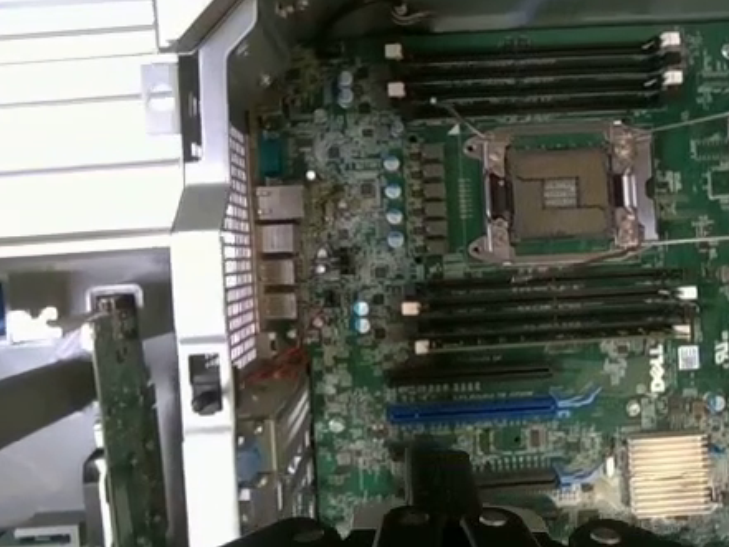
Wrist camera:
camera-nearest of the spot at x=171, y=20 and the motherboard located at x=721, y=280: spot at x=171, y=20
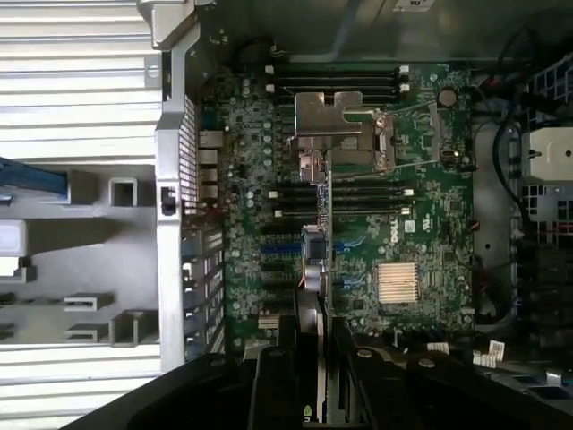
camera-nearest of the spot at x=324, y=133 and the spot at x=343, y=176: spot at x=324, y=133
